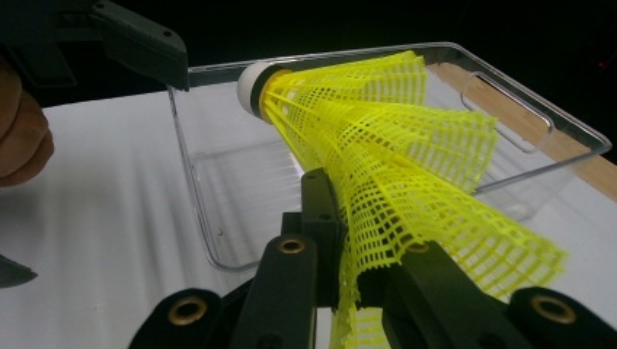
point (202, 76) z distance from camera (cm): 22
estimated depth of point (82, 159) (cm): 25
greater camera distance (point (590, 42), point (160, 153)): point (590, 42)
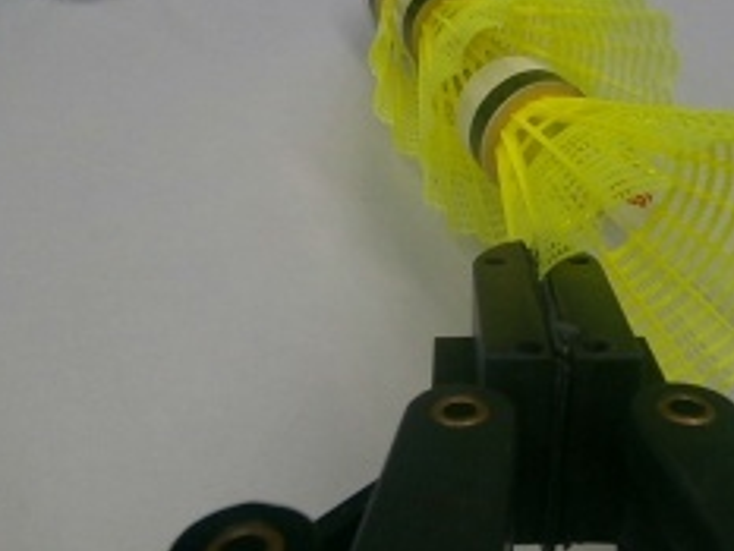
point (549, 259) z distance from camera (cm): 10
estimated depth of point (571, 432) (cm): 7
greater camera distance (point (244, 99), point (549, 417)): point (244, 99)
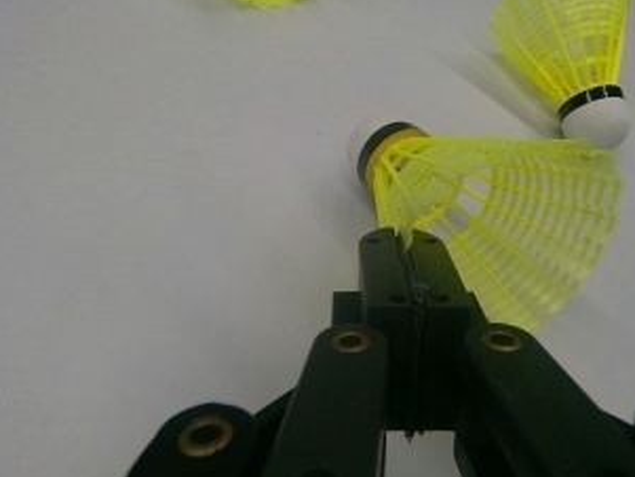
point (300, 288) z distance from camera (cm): 15
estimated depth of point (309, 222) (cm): 16
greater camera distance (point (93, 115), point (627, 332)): point (93, 115)
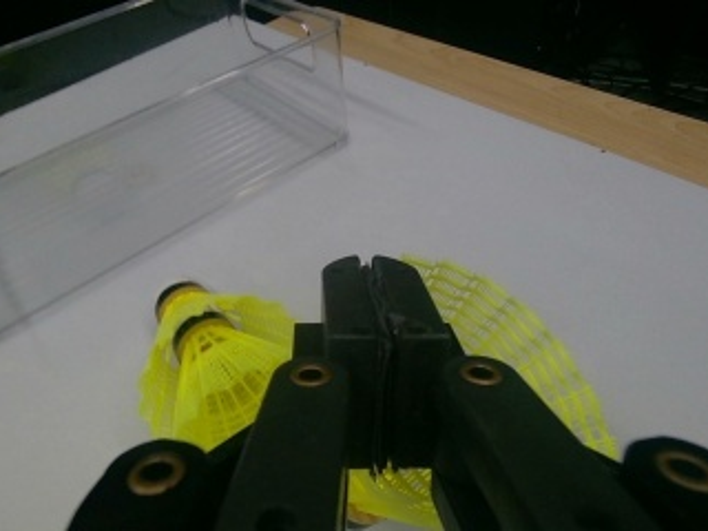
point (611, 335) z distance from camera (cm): 21
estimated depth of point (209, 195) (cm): 27
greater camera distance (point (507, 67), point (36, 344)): point (507, 67)
